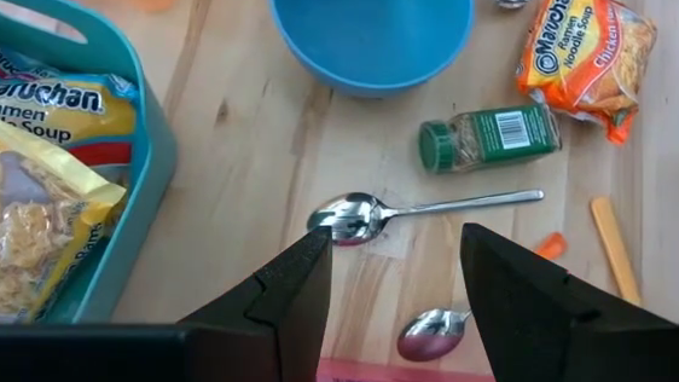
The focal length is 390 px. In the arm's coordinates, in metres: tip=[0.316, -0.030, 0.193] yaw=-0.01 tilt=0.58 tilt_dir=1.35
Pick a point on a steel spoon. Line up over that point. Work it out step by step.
Steel spoon: pixel (359, 215)
Spot straight below the gripper: (341, 250)
Offset right in the picture ≈ 0.014 m
Offset up in the picture ≈ 0.027 m
Picture right, in the arm's axes = (cos(yaw), sin(yaw)) = (cos(-0.01), sin(-0.01)) = (1.000, -0.010)
Picture up, in the arm's axes = (-sin(yaw), cos(yaw)) = (0.010, 1.000)
Move = offset right × picture right + offset up × picture up = 0.014 × (1.000, -0.010) + 0.027 × (0.010, 1.000) = (0.014, 0.027) m
New position = tip + move = (0.316, -0.030) + (0.014, 0.027) = (0.330, -0.003) m
Distance to move = √(0.014² + 0.027²) = 0.030 m
Already lined up (within 0.02 m)? 0.030 ≥ 0.02, so no
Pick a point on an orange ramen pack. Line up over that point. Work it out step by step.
Orange ramen pack: pixel (582, 28)
Spot straight below the gripper: (341, 250)
Offset right in the picture ≈ 0.209 m
Offset up in the picture ≈ 0.191 m
Picture right, in the arm's axes = (cos(yaw), sin(yaw)) = (cos(-0.01), sin(-0.01)) = (1.000, -0.010)
Picture up, in the arm's axes = (-sin(yaw), cos(yaw)) = (0.010, 1.000)
Move = offset right × picture right + offset up × picture up = 0.209 × (1.000, -0.010) + 0.191 × (0.010, 1.000) = (0.211, 0.189) m
New position = tip + move = (0.316, -0.030) + (0.211, 0.189) = (0.527, 0.159) m
Distance to move = √(0.211² + 0.189²) = 0.283 m
Already lined up (within 0.02 m)? 0.283 ≥ 0.02, so no
